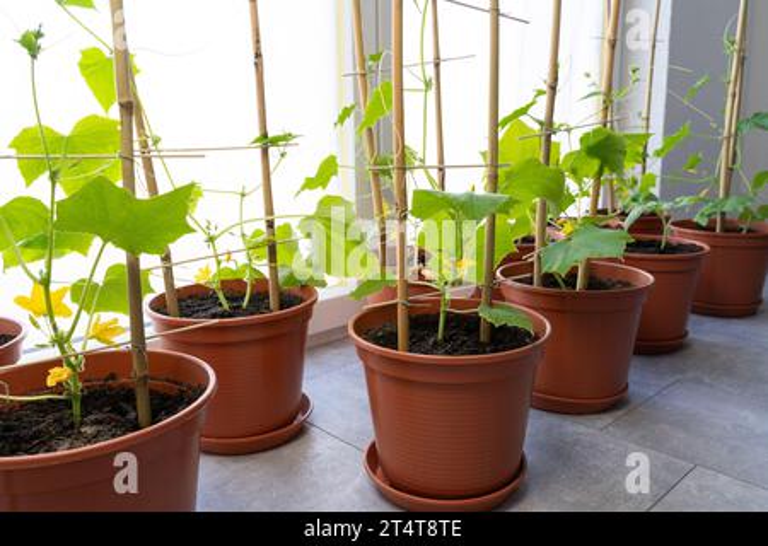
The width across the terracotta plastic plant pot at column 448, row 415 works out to 0.34 m.
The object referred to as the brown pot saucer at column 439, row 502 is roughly 0.22 m long.
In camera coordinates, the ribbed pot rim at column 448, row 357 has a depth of 1.39 m.
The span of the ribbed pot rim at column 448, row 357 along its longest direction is 0.28 m.
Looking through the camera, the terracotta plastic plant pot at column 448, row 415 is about 1.43 m away.
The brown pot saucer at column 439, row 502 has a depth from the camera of 1.46 m.
